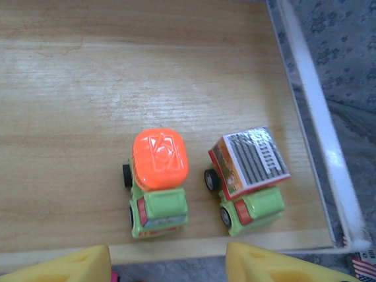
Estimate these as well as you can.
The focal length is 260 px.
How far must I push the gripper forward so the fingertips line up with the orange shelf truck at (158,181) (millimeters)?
32 mm
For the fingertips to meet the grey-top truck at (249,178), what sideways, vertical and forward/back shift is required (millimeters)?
right by 38 mm; up by 12 mm; forward by 35 mm
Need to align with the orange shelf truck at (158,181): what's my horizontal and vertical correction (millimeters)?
left by 4 mm; up by 12 mm
